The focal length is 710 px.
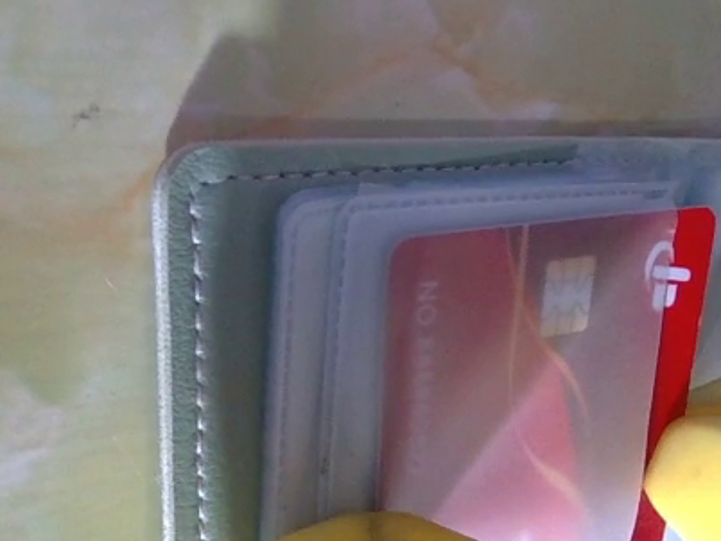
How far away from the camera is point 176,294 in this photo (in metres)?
0.07

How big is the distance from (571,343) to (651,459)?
0.03m

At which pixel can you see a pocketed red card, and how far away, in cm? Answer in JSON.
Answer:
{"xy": [508, 395], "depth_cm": 9.8}

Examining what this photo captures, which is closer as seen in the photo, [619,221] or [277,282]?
[277,282]

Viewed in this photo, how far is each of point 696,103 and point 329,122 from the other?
0.07 metres

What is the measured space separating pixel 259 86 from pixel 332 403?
0.04m

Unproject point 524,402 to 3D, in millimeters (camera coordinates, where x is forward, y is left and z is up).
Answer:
(100, -24, -19)

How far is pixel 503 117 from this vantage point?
0.09 metres

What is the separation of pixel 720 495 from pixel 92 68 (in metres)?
0.10

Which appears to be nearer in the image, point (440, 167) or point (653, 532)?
point (440, 167)

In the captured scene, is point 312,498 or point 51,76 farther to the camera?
point 312,498

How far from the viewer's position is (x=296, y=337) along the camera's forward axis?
0.08 metres

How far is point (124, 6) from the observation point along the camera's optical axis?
0.206 feet

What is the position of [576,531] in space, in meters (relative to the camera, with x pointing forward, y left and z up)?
(0.116, -0.036, -0.044)

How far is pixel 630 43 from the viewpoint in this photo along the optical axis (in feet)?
0.33

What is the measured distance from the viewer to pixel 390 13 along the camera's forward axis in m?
0.08

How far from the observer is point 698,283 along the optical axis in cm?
11.1

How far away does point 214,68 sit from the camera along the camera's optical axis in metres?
0.07
